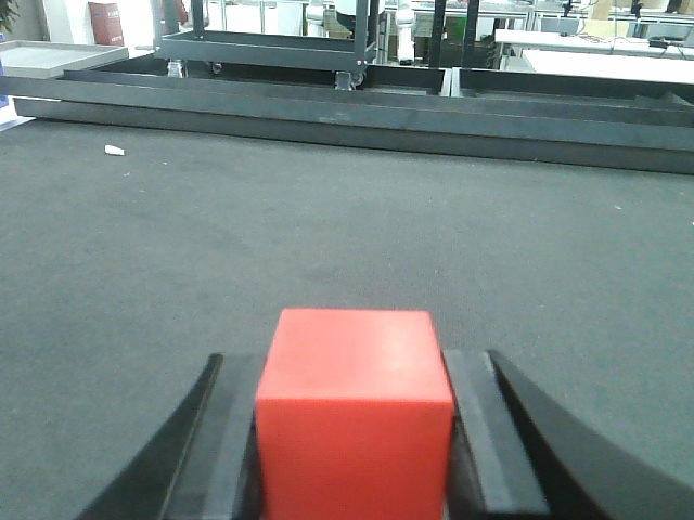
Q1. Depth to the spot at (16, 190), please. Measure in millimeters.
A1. about 757 mm

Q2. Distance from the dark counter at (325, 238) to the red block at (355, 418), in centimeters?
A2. about 57.0 cm

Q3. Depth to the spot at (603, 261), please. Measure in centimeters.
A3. about 62.4 cm

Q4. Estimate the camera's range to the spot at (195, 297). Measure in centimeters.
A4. about 53.8 cm

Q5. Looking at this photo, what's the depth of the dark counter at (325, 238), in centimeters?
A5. about 66.1 cm

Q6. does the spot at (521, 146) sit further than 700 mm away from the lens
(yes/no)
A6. yes

